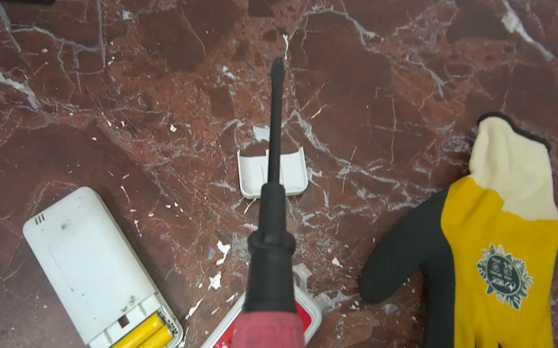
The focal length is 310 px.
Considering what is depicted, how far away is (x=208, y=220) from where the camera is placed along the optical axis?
0.789ft

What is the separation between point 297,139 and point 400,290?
142 mm

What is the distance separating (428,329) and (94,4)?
0.39 m

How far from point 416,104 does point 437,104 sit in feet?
0.07

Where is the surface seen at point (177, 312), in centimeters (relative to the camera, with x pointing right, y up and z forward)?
(-7.5, -9.5, 21.4)

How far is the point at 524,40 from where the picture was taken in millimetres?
349

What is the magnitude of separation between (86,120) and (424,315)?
31.1cm

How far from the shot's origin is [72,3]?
30.1 centimetres

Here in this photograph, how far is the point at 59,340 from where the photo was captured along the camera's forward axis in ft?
0.65

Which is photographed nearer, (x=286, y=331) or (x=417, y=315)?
(x=286, y=331)

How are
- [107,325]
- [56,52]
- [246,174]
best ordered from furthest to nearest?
[56,52]
[246,174]
[107,325]

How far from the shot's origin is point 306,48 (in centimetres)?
31.3

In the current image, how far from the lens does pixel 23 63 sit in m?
0.27

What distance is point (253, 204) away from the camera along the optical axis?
0.818ft

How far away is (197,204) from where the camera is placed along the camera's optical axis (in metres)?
0.24

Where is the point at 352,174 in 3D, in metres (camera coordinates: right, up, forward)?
(0.062, -0.002, 0.270)

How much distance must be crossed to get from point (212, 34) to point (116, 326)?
0.25m

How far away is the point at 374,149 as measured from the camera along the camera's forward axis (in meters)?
0.28

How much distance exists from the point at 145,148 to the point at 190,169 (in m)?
0.04

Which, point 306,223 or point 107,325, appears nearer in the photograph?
point 107,325

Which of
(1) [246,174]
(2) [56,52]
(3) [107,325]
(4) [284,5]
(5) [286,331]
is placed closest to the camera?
(5) [286,331]

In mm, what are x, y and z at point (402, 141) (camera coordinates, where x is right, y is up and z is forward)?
(110, 25, 287)
